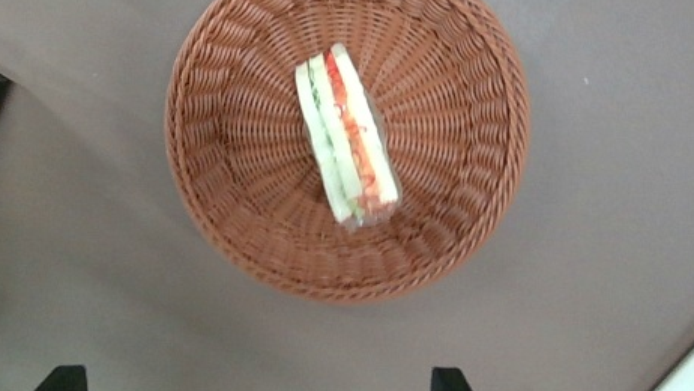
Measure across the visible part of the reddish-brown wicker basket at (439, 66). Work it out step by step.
Real size ≈ 28.7 cm
Edge pixels: (173, 78), (521, 165)
Apparent size = sqrt((521 - 173)^2 + (165 - 78)^2) = 359 px
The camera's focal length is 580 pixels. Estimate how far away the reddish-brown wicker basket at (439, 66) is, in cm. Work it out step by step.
Depth = focal length * real size / apparent size = 580 * 28.7 / 359 = 46.4 cm
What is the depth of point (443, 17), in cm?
46.0
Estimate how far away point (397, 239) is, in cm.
52.6
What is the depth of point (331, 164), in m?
0.428
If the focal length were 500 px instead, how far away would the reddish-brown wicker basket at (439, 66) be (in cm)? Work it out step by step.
Depth = focal length * real size / apparent size = 500 * 28.7 / 359 = 40.0 cm
